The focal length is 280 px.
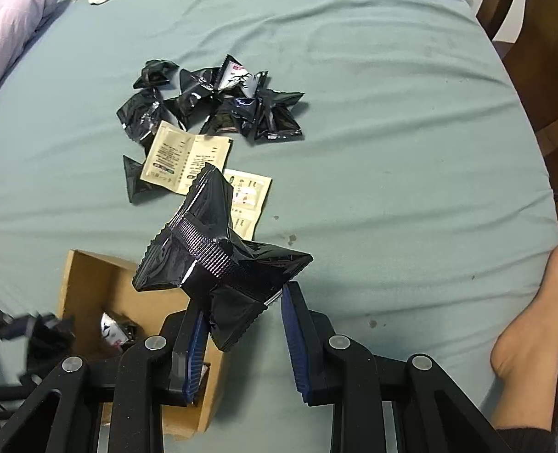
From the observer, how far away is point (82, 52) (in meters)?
0.38

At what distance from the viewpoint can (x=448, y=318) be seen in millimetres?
261

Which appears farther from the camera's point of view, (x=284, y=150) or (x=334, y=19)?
(x=334, y=19)

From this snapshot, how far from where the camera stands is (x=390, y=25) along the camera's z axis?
0.35m

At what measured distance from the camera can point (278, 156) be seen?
309 millimetres

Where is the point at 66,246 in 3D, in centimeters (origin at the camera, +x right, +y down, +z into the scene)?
(-27.4, 3.1, 29.7)

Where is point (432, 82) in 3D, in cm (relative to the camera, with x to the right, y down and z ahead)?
(22.5, -19.8, 32.5)

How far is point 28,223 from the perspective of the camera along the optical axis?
0.31m

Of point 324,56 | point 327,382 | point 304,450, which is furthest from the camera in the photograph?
point 324,56

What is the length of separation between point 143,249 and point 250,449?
0.26m

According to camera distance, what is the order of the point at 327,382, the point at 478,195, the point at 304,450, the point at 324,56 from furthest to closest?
the point at 324,56
the point at 478,195
the point at 304,450
the point at 327,382

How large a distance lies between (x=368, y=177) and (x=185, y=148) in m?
0.21

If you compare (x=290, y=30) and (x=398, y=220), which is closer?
(x=398, y=220)

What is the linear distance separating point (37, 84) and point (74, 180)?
321mm

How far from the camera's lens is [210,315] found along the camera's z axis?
102mm

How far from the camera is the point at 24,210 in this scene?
312 millimetres

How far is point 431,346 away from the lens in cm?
25.6

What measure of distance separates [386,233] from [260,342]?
0.17 meters

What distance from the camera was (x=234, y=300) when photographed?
10.3 cm

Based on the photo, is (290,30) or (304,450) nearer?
(304,450)

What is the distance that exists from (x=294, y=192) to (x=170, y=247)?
0.694 ft

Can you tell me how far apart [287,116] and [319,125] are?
4.3 cm

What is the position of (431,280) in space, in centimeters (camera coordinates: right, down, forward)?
(16.4, 5.9, 27.1)
